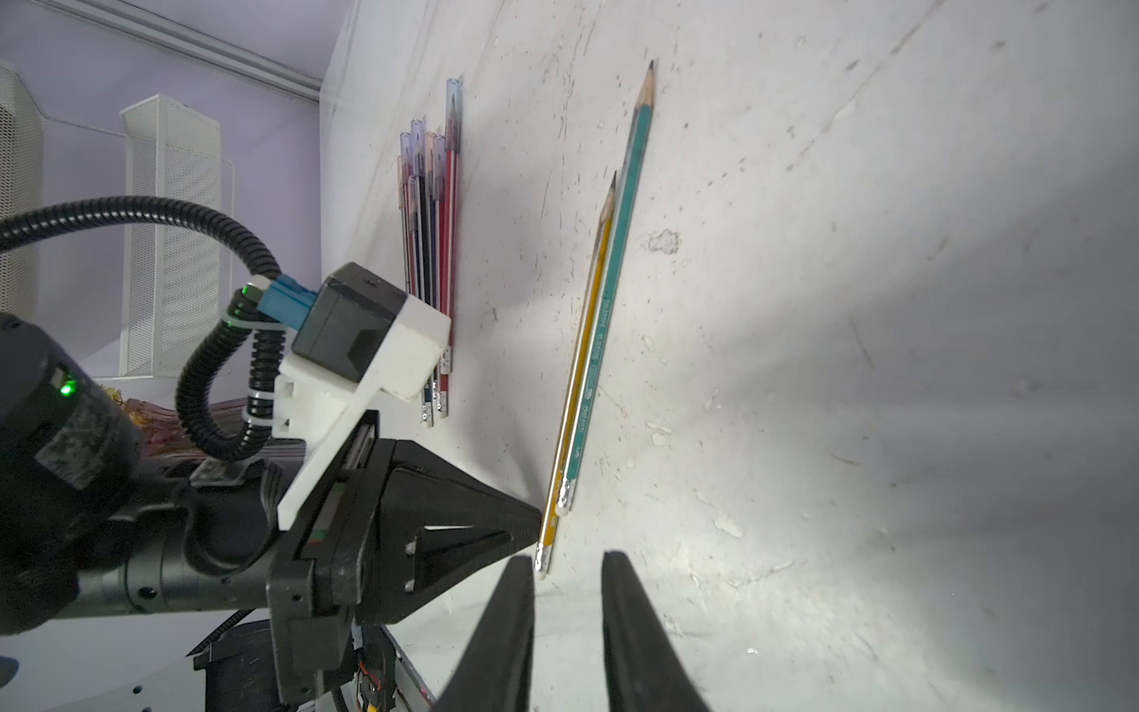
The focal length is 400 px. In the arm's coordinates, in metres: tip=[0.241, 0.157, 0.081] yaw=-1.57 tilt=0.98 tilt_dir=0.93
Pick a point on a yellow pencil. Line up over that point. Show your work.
Yellow pencil: at (582, 345)
Going straight down, the gripper lands at: (716, 512)
Gap right in the image ≈ -0.064 m
Gap up in the image ≈ 0.057 m
Image right, in the arm's axes = (cos(yaw), sin(yaw)) = (cos(-1.57), sin(-1.57)) = (0.001, -1.000)
Image up, in the arm's axes = (-sin(yaw), cos(yaw)) = (1.000, 0.001)
Move = gap right · image right + gap up · image up = -0.064 · (0.001, -1.000) + 0.057 · (1.000, 0.001) = (0.057, 0.064) m
New position = tip + move = (0.241, 0.157) + (0.057, 0.064) = (0.298, 0.221) m
Length of the move = √(0.057² + 0.064²) = 0.086 m
Lined up to begin with (within 0.02 m)? 0.086 ≥ 0.02, so no
